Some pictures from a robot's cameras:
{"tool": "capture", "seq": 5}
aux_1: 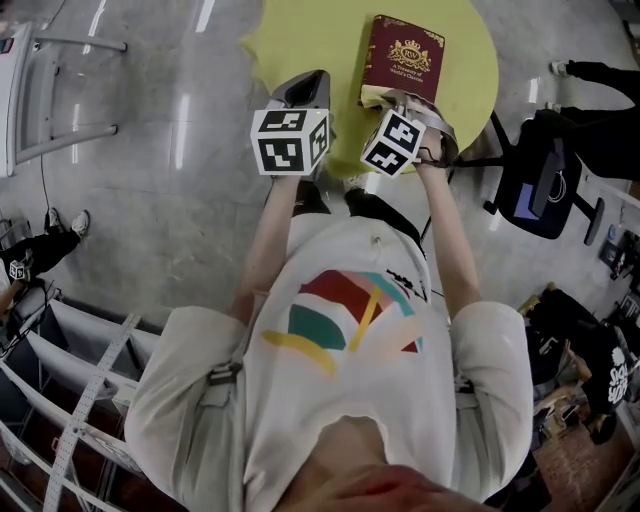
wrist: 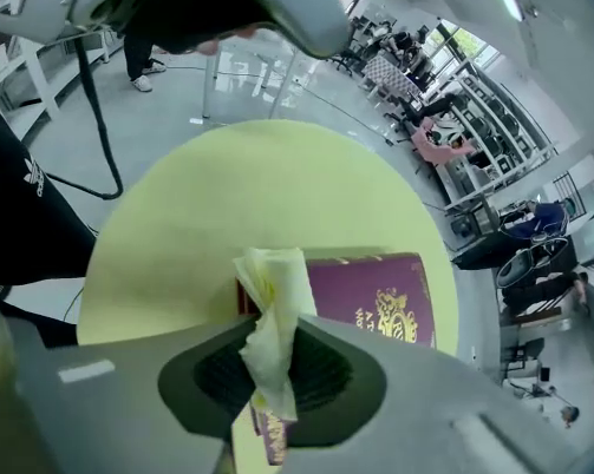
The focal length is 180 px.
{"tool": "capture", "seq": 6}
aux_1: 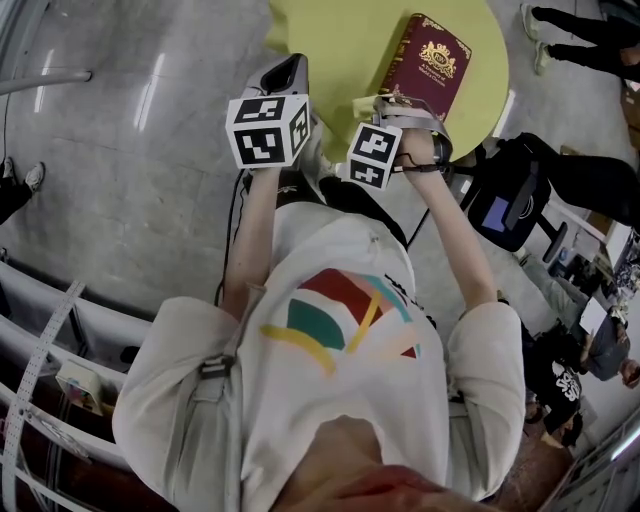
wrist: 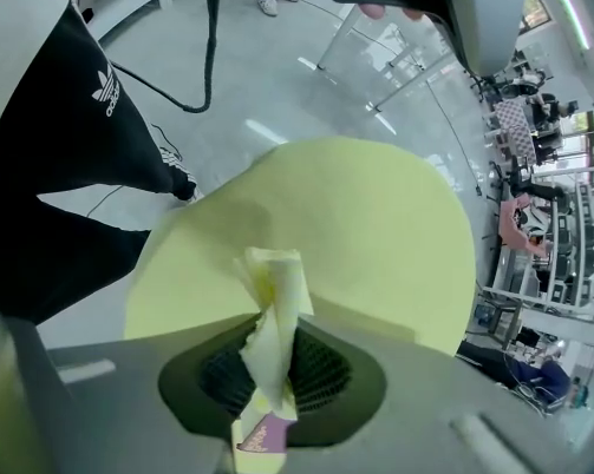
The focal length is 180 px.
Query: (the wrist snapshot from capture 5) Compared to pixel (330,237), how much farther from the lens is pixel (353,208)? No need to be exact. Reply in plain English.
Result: It's 0.04 m deeper.
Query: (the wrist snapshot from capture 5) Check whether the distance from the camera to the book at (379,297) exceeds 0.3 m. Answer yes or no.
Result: no
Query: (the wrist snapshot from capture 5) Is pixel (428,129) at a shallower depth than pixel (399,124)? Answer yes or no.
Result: yes
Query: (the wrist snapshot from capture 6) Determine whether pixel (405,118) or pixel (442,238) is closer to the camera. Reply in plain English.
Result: Closer: pixel (442,238)
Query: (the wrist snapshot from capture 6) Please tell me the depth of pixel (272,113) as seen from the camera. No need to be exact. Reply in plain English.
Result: The camera is 0.83 m from pixel (272,113).
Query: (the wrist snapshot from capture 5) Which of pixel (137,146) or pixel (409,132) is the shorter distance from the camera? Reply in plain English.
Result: It looks like pixel (137,146) is nearer.
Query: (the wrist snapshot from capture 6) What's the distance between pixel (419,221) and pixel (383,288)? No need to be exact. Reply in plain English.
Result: About 0.10 m apart.
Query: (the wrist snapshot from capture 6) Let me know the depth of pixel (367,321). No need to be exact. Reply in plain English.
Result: Its depth is about 0.19 m.
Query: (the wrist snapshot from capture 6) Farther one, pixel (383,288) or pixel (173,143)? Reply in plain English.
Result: Pixel (173,143) is further.
